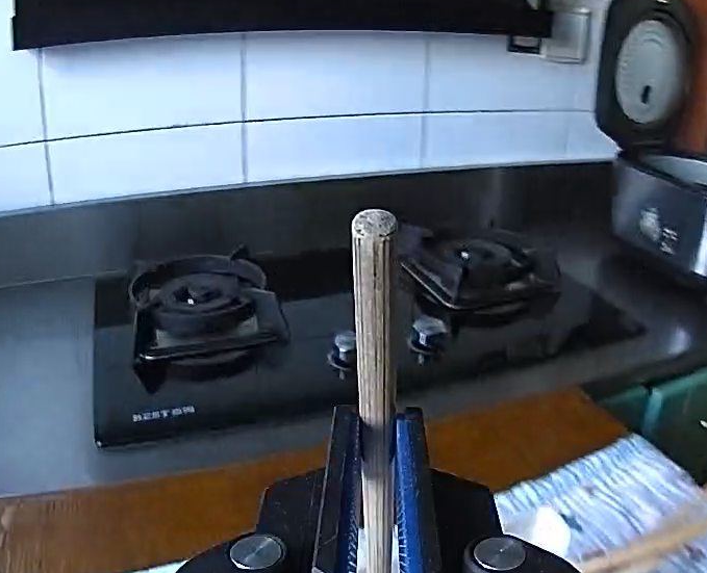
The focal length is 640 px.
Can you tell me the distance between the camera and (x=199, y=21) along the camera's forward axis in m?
0.87

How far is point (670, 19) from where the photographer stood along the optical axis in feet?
3.31

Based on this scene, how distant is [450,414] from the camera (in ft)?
2.34

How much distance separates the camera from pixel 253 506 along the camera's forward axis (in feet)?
1.82

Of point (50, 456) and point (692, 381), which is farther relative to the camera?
point (692, 381)

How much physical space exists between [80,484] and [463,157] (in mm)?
895

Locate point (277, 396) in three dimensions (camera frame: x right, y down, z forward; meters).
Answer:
(-0.088, 0.127, 0.731)

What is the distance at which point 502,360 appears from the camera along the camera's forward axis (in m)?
0.81

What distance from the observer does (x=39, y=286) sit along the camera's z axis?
0.96 m

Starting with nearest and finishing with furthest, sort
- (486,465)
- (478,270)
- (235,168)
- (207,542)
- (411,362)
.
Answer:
(207,542), (486,465), (411,362), (478,270), (235,168)

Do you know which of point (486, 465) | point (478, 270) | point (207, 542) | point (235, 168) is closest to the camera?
point (207, 542)

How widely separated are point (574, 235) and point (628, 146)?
207 mm

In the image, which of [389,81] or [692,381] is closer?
[692,381]

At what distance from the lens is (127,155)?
3.213 ft

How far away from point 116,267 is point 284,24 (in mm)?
478

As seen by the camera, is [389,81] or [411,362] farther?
[389,81]

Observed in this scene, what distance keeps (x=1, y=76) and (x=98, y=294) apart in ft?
1.24

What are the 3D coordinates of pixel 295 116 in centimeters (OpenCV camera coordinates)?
(-9.9, -28.3, 104.9)

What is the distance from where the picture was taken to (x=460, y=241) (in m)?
1.02

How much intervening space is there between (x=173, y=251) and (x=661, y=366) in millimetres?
779

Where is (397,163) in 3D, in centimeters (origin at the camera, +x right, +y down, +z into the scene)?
(7.9, -22.2, 114.9)

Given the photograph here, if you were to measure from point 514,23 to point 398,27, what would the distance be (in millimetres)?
224

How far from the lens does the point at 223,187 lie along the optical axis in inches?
40.84
